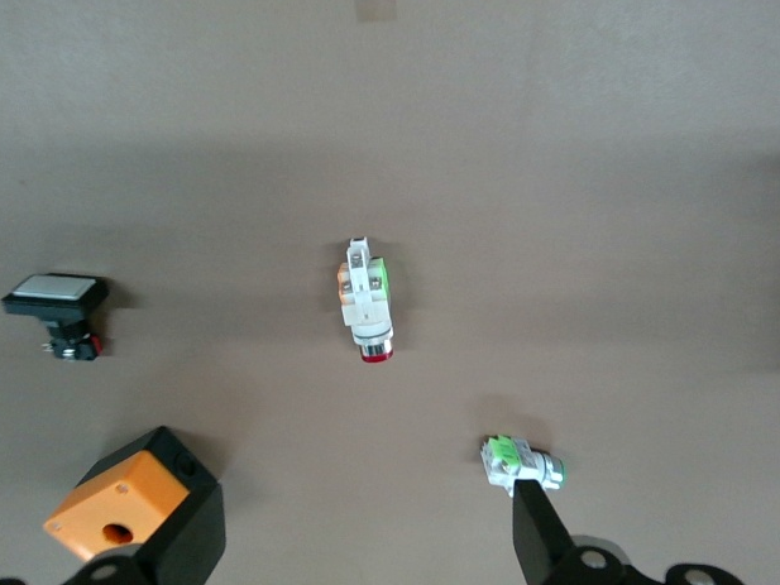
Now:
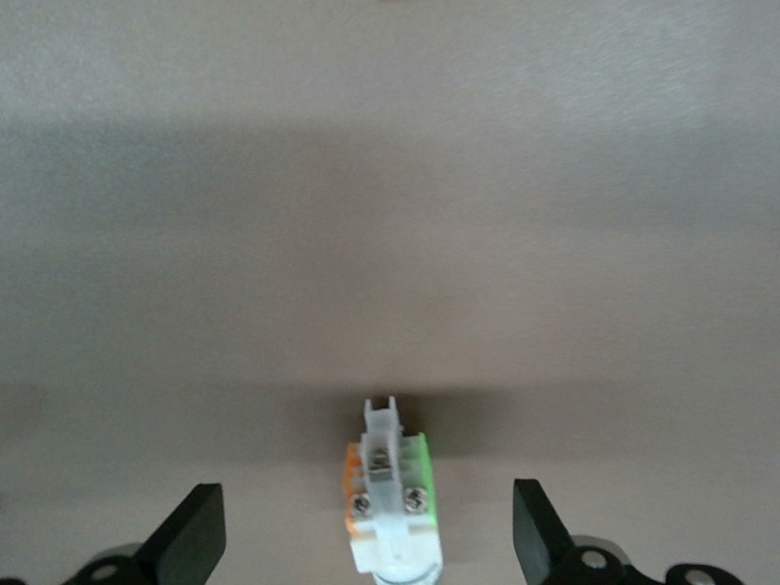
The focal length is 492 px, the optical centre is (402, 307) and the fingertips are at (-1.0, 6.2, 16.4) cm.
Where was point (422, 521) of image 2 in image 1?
[379, 294]
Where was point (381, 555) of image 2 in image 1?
[357, 313]
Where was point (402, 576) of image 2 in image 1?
[368, 332]
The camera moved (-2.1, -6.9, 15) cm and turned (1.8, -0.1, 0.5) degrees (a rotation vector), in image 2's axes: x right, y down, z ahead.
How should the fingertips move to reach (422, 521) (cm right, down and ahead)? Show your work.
Same point in image 1: (379, 294)
Lens distortion: small
Corrected for the turn = (379, 294) rotated by (-1.8, 0.1, -0.5) degrees = (380, 310)
Parallax in y = 310 - 521 = -211 px
Pixels from centre = 310 - 307 = 3 px
Depth = (focal length * move down - pixels from centre * move ahead) / parallax = (492 * (-6.9) - 3 * 15) / (-211) = (-3394.8 - 45) / (-211) = -3439.8 / (-211) = 16.3 cm
Right of the camera = (x - centre x) * depth / focal length = (422 - 402) * 16.3 / 492 = 0.7 cm
Down from the camera = (y - centre y) * depth / focal length = (521 - 307) * 16.3 / 492 = 7.1 cm
Offset = (right, down, depth) - fingertips = (0.7, 7.1, 16.3) - (-1.0, 6.2, 16.4) = (1.7, 0.9, -0.1) cm
Between the fingers? yes
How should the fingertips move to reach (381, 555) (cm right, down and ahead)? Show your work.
Same point in image 1: (357, 313)
Lens distortion: small
Corrected for the turn = (357, 313) rotated by (-1.8, 0.1, -0.5) degrees = (358, 329)
Parallax in y = 329 - 555 = -226 px
Pixels from centre = 329 - 307 = 22 px
Depth = (focal length * move down - pixels from centre * move ahead) / parallax = (492 * (-6.9) - 22 * 15) / (-226) = (-3394.8 - 330) / (-226) = -3724.8 / (-226) = 16.5 cm
Right of the camera = (x - centre x) * depth / focal length = (381 - 402) * 16.5 / 492 = -0.7 cm
Down from the camera = (y - centre y) * depth / focal length = (555 - 307) * 16.5 / 492 = 8.3 cm
Offset = (right, down, depth) - fingertips = (-0.7, 8.3, 16.5) - (-1.0, 6.2, 16.4) = (0.3, 2.1, 0.1) cm
Between the fingers? no
